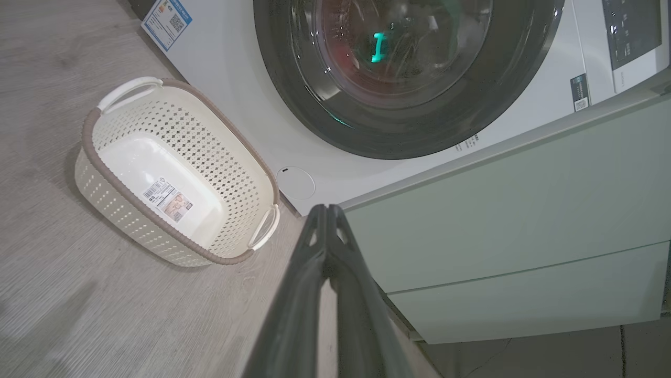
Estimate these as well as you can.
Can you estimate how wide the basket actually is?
30.8cm
